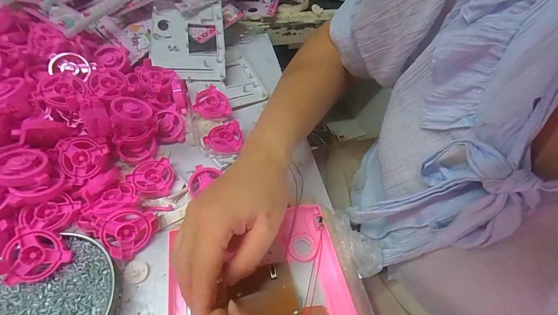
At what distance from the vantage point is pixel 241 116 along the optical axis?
1.410 ft

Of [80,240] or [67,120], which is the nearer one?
[80,240]

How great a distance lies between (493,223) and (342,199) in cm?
24.4

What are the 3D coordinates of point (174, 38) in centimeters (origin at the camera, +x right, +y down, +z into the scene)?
(-17.3, -19.7, 45.2)

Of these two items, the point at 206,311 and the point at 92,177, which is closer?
the point at 206,311

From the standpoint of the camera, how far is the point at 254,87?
459 millimetres

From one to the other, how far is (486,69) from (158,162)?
1.176ft

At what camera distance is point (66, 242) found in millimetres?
294

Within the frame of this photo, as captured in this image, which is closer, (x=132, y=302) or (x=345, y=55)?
(x=132, y=302)

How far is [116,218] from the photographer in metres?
0.292

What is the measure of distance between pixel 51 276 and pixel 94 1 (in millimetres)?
420

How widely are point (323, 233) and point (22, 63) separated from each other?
435 mm

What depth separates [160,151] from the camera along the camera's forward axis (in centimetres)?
38.0

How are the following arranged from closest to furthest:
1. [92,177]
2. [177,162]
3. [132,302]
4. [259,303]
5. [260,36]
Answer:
1. [259,303]
2. [132,302]
3. [92,177]
4. [177,162]
5. [260,36]

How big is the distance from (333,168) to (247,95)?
7.51 inches

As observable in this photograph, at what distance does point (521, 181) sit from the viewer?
0.541 feet

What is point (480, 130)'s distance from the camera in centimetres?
19.4

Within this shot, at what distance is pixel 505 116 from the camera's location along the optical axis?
0.591 feet

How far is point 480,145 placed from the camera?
7.56 inches

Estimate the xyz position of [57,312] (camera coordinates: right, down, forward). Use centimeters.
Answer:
(-21.8, 15.2, 27.0)

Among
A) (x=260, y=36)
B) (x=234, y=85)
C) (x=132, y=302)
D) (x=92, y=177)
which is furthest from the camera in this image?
(x=260, y=36)

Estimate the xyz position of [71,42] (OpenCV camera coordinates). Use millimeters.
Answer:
(-291, -161, 382)

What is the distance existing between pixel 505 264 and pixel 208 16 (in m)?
0.509
